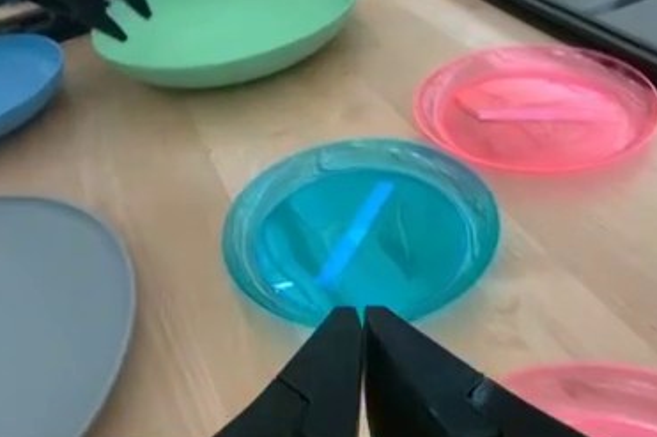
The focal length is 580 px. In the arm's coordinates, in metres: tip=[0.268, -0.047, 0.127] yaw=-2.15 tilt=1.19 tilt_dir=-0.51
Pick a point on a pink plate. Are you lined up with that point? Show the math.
Pink plate: pixel (533, 108)
Where the gripper would land if it went straight down: below the picture
Gap right in the picture ~ 0.131 m
Gap up in the picture ~ 0.289 m
Picture right, in the arm's axes = (cos(yaw), sin(yaw)) = (cos(-2.15), sin(-2.15)) = (-0.547, -0.837)
Picture up, in the arm's axes = (-sin(yaw), cos(yaw)) = (0.837, -0.547)
Move = gap right * picture right + gap up * picture up = 0.131 * (-0.547, -0.837) + 0.289 * (0.837, -0.547) = (0.170, -0.268) m
Goal = tip + move = (0.268, -0.047) + (0.170, -0.268) = (0.438, -0.315) m
Distance to move = sqrt(0.170**2 + (-0.268)**2) = 0.317 m
Lined up (within 0.02 m)? 0.317 >= 0.02, so no
